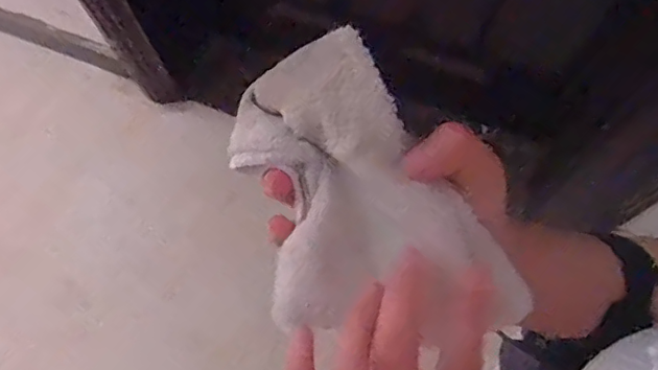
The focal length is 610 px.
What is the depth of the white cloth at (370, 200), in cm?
27.4
